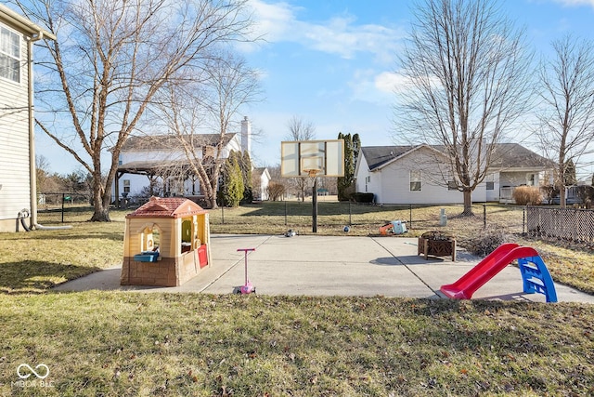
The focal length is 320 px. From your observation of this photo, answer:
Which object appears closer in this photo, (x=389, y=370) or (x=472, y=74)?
(x=389, y=370)

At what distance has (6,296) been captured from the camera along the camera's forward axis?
4723 millimetres

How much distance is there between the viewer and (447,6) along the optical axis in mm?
15195

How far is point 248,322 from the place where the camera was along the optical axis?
3.80 meters

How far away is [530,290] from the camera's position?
4.95 meters

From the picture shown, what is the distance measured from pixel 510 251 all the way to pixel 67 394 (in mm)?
5552

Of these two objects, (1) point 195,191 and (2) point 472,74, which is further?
(1) point 195,191

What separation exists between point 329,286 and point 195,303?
213 cm

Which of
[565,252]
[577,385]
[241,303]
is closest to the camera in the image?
[577,385]

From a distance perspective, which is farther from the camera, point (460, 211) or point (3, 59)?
point (460, 211)

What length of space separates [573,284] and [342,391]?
16.6ft

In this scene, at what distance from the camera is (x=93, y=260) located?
278 inches

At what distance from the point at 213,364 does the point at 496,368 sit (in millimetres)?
2542

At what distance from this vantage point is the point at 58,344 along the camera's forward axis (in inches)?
126

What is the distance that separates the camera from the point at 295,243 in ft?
32.8

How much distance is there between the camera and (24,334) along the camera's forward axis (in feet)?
11.2

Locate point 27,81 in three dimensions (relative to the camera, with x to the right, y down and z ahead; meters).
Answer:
(-9.38, -4.07, 11.21)

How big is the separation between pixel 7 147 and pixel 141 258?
9137 mm

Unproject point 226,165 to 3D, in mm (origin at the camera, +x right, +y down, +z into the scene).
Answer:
(-5392, -2500, 24797)

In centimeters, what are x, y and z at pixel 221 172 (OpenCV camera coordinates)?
(-614, -211, 2616)

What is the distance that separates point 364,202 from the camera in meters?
26.0

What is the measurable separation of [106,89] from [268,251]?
883cm

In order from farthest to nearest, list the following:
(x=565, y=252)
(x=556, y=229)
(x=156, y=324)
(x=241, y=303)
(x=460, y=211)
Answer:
(x=460, y=211) → (x=556, y=229) → (x=565, y=252) → (x=241, y=303) → (x=156, y=324)
